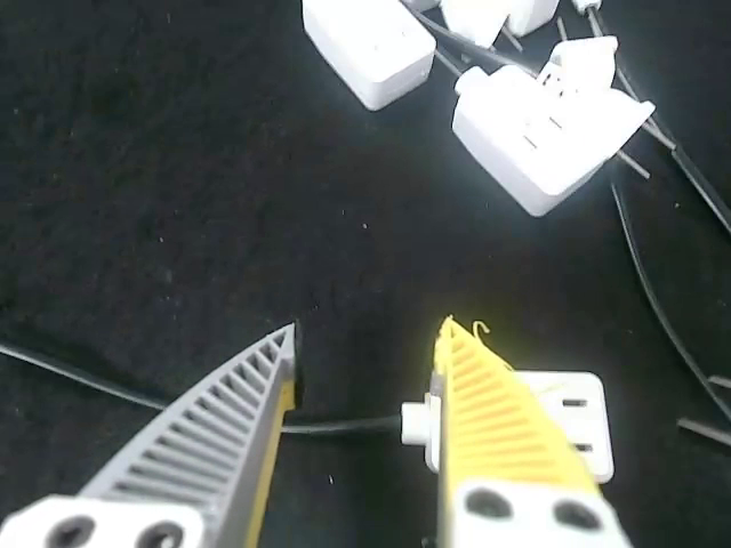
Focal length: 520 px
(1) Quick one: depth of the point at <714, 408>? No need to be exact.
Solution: 6 inches
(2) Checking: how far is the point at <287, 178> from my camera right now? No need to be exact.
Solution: 7 inches
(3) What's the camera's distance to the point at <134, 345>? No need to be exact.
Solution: 6 inches
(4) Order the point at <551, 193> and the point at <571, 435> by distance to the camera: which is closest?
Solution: the point at <571, 435>
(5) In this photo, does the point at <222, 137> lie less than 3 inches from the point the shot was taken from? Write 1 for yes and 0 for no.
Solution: 0
